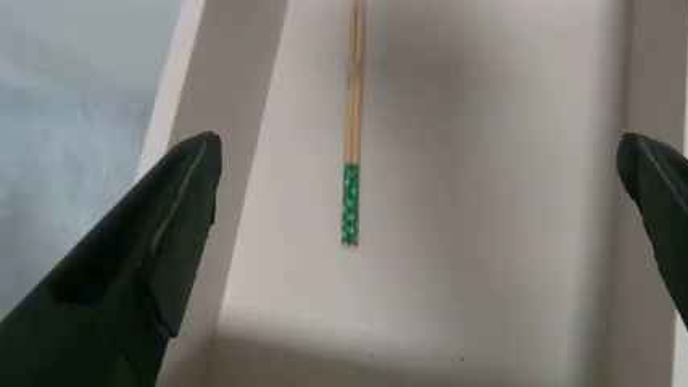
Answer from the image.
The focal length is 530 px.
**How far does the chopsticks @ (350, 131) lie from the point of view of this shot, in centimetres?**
48.2

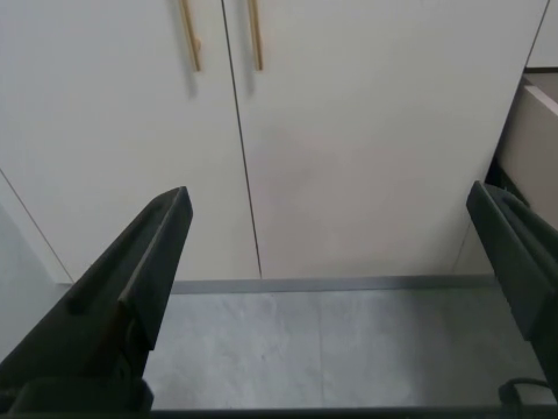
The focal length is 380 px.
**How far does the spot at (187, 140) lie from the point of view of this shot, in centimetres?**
57.2

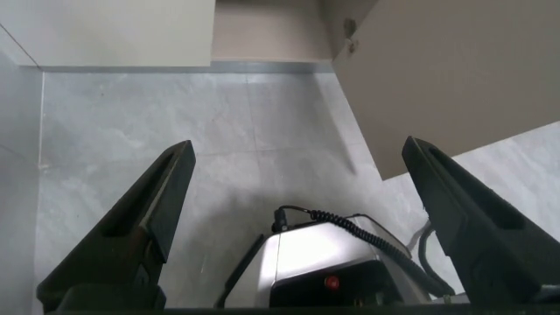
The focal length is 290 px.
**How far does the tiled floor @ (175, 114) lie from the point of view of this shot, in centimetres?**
81.4

